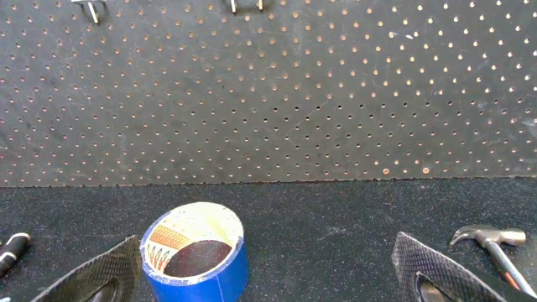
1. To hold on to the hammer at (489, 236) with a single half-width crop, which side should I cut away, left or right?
left
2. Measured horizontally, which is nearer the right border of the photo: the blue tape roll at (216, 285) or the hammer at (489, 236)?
the hammer
